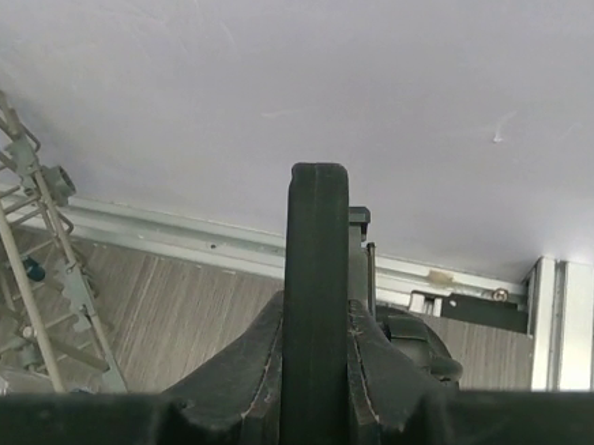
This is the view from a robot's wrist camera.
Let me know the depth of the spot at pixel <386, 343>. 10.5 cm.
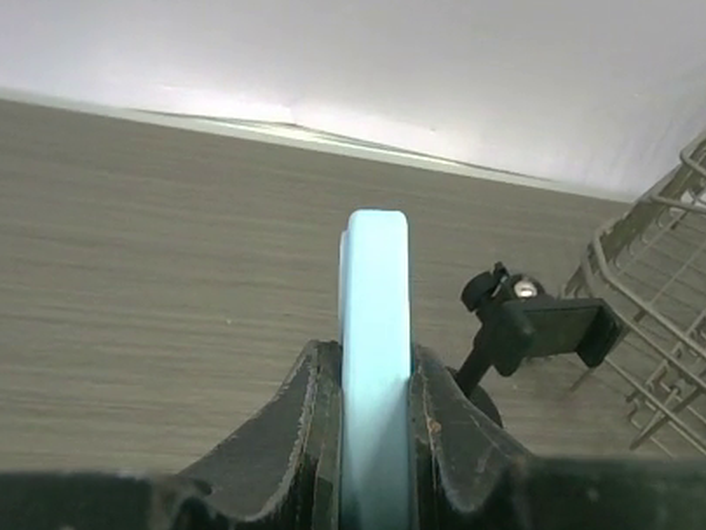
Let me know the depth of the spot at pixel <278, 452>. 8.6 cm.
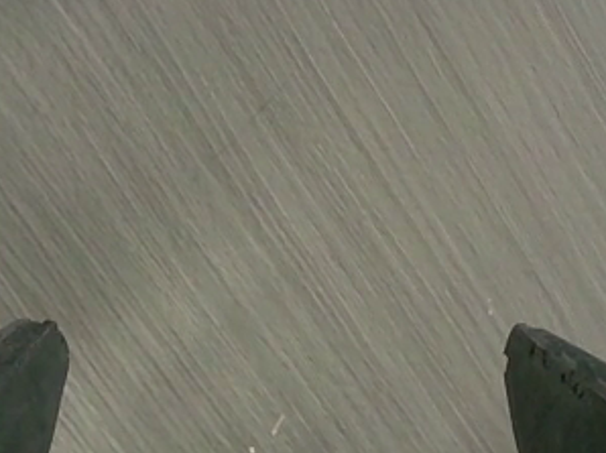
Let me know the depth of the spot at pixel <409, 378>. 42.2 cm.
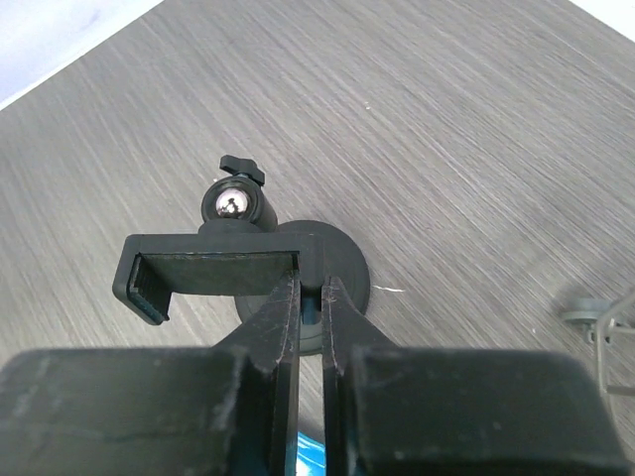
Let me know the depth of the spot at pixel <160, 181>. 37.5 cm.
